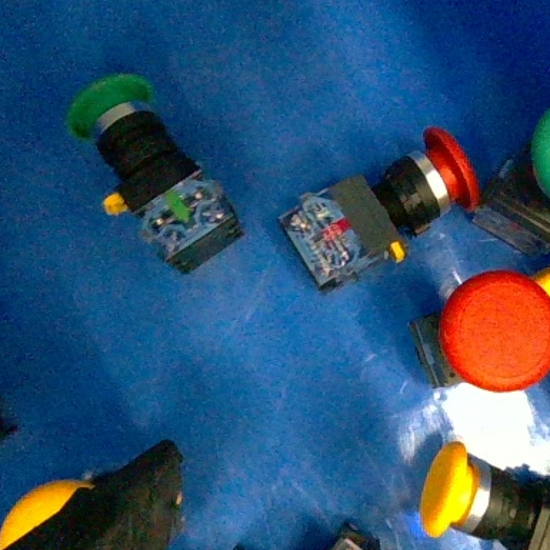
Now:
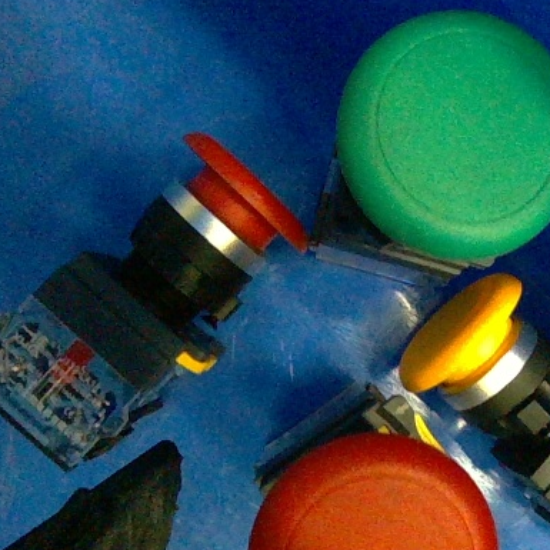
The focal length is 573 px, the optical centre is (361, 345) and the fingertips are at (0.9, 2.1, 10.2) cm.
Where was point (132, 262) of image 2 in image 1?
[382, 186]
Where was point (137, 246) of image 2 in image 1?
[388, 178]
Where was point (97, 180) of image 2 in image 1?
[359, 144]
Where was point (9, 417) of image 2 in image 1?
[294, 249]
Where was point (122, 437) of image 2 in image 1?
[338, 288]
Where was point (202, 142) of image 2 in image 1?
[439, 131]
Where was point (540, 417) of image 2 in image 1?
out of view
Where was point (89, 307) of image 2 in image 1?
[355, 202]
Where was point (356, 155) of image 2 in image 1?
[540, 147]
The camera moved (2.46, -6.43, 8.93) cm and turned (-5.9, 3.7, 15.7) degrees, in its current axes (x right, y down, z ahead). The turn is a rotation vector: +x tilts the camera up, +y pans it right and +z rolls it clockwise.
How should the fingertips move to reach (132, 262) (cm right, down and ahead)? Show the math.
In image 1: (382, 186)
Lens distortion: small
With the camera's turn undone = (382, 186) rotated by (5.9, -3.7, -15.7) degrees = (292, 126)
Parallax in x = 292 − 132 = 160 px
Pixels from centre = 292 − 361 = -69 px
Depth = (focal length × move right − pixels from centre × move ahead) ÷ parallax = (573 × 2.46 − (-69) × 8.93) ÷ 160 = (1409.58 − (-616.17)) ÷ 160 = 2025.75 ÷ 160 = 12.7 cm
Right of the camera = (x − centre x) × depth ÷ focal length = (132 − 361) × 12.7 ÷ 573 = -5.1 cm
Down from the camera = (y − centre y) × depth ÷ focal length = (262 − 345) × 12.7 ÷ 573 = -1.8 cm
Offset = (right, down, depth) − fingertips = (-5.1, -1.8, 12.7) − (0.9, 2.1, 10.2) = (-6.0, -3.9, 2.5) cm
If I closed now, would that point be between the fingertips? no
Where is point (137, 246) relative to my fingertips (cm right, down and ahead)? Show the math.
In image 1: (388, 178)
Lens distortion: small
With the camera's turn undone = (388, 178) rotated by (5.9, -3.7, -15.7) degrees = (296, 116)
Parallax in x = 296 − 137 = 159 px
Pixels from centre = 296 − 361 = -65 px
Depth = (focal length × move right − pixels from centre × move ahead) ÷ parallax = (573 × 2.46 − (-65) × 8.93) ÷ 159 = (1409.58 − (-580.45)) ÷ 159 = 1990.03 ÷ 159 = 12.5 cm
Right of the camera = (x − centre x) × depth ÷ focal length = (137 − 361) × 12.5 ÷ 573 = -4.9 cm
Down from the camera = (y − centre y) × depth ÷ focal length = (246 − 345) × 12.5 ÷ 573 = -2.2 cm
Offset = (right, down, depth) − fingertips = (-4.9, -2.2, 12.5) − (0.9, 2.1, 10.2) = (-5.8, -4.3, 2.3) cm
If I closed now, would that point be between the fingertips? no
